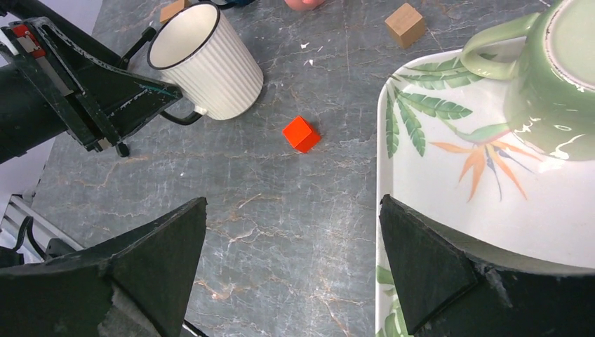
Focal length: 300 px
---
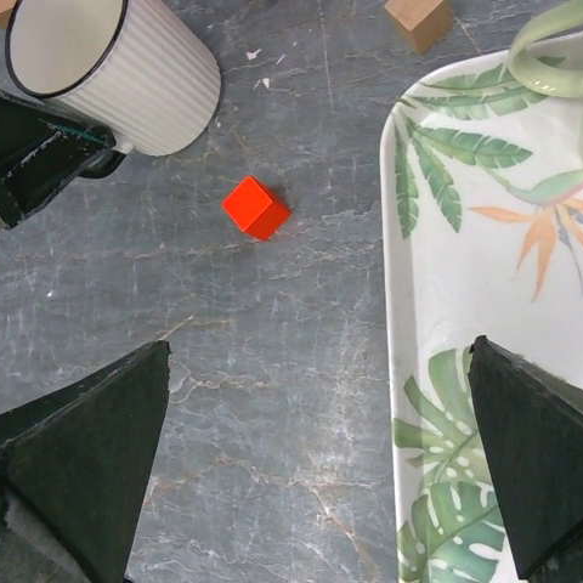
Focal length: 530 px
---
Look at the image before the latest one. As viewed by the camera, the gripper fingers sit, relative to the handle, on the left.
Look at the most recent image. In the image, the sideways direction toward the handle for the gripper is right.
